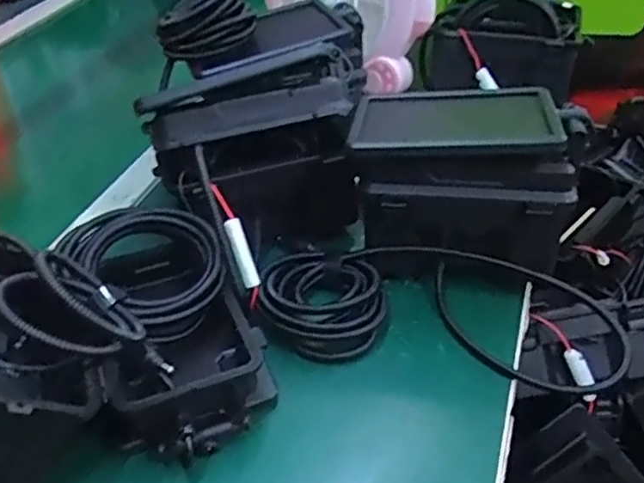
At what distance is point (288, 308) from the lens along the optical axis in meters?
0.52

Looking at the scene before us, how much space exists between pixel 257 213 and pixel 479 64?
12.75 inches

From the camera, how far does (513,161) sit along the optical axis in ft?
1.64

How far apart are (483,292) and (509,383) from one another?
0.11 meters

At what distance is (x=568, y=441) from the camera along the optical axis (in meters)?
0.61

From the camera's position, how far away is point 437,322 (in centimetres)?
55.1

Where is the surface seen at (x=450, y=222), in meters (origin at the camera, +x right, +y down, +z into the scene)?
(0.104, -0.016, 0.543)

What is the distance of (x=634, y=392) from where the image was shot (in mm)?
703

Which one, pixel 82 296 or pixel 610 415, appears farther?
pixel 610 415

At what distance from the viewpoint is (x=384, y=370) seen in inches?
20.46

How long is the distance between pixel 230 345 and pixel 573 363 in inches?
13.76

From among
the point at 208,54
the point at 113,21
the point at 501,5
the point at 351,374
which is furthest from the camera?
the point at 113,21

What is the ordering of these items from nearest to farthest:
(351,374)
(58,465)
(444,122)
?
1. (58,465)
2. (351,374)
3. (444,122)

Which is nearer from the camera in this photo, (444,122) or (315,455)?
(315,455)

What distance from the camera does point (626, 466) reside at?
61.9 centimetres

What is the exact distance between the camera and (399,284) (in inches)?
23.08

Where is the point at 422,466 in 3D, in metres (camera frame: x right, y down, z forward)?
(0.069, 0.154, 0.459)

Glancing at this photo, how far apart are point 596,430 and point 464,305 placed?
183 mm

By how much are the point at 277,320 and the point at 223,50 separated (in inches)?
10.87

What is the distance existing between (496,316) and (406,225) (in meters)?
0.12

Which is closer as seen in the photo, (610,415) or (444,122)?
(444,122)

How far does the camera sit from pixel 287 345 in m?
0.53

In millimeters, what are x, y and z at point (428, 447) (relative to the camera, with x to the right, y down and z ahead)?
(75, 145, 471)
